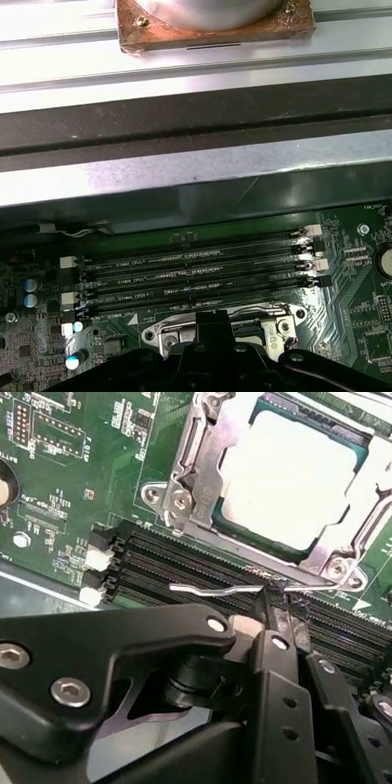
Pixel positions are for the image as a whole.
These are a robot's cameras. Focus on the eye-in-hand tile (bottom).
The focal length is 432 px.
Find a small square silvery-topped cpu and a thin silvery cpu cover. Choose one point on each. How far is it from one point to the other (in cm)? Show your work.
Small square silvery-topped cpu: at (294, 477), depth ~ 15.6 cm
Thin silvery cpu cover: at (386, 470), depth ~ 15.3 cm
Difference in the image plane ~ 3.3 cm
Depth difference = 15.6 - 15.3 = 0.3 cm
Straight-line distance = sqrt(difference in the image plane**2 + depth difference**2) = sqrt(3.3**2 + 0.3**2) = 3.3 cm
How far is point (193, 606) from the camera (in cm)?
11.4
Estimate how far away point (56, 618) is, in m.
0.085
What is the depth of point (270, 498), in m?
0.163
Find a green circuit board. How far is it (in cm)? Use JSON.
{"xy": [40, 451], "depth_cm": 17.0}
